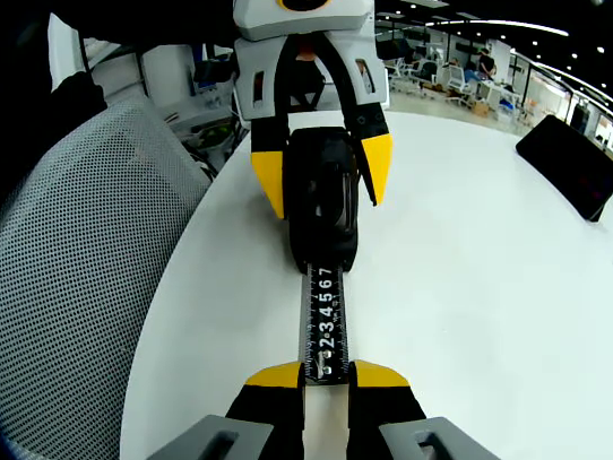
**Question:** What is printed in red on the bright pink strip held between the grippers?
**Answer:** The strip is not bright pink with red print; it is black with white numbers and markings.

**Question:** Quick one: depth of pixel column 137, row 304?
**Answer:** 17.2 centimetres.

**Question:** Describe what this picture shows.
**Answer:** Two grippers with black and yellow fingers hold a black measuring tape over a white table, with a grey mesh chair on the left and an office space in the background.

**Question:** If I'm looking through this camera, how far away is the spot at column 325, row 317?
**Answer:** 13.3 centimetres.

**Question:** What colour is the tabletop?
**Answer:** White

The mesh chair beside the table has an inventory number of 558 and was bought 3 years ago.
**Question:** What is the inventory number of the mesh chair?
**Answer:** 558

